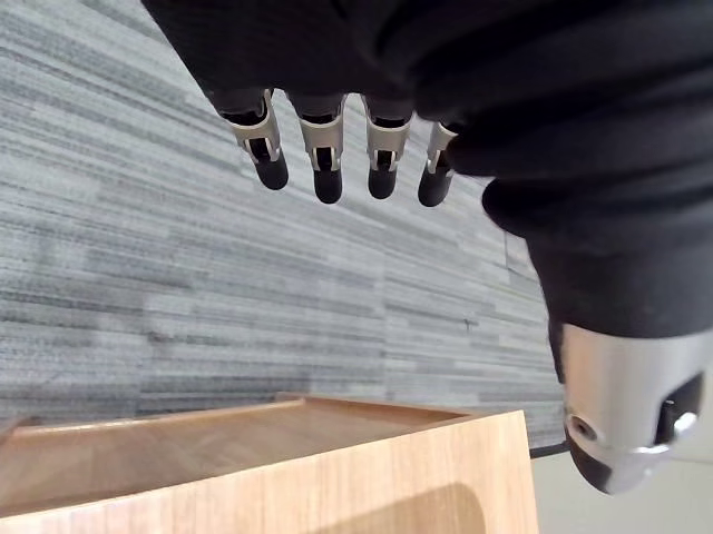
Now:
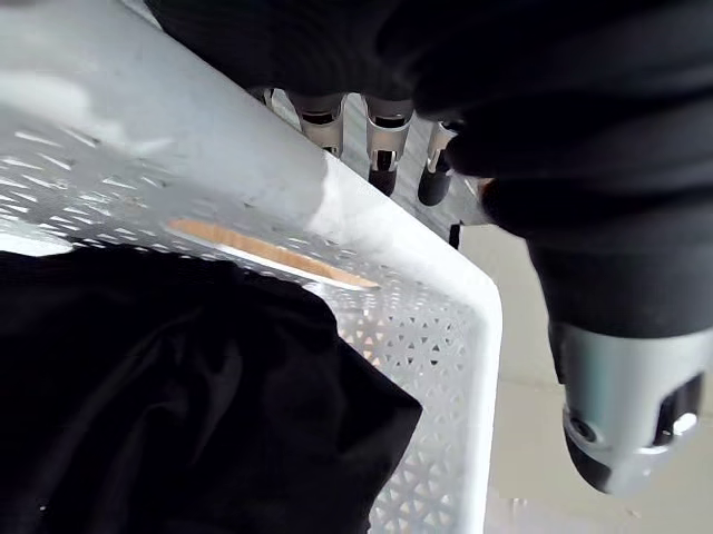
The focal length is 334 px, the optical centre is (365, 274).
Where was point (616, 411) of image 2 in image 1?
moved
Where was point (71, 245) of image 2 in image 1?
out of view
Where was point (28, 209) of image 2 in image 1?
out of view
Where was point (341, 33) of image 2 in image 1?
on the gripper
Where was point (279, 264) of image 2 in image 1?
out of view
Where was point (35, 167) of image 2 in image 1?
out of view
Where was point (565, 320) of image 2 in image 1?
on the gripper
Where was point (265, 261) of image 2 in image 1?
out of view
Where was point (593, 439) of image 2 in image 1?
on the gripper
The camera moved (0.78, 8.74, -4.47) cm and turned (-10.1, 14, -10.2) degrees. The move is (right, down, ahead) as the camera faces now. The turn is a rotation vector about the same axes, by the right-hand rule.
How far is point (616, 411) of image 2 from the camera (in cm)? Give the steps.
In image 1: it moved, so can't triangulate
Depth by eye ~ 7.1 cm
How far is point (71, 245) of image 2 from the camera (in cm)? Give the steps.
In image 1: out of view, so can't triangulate
Depth by eye ~ 12.4 cm
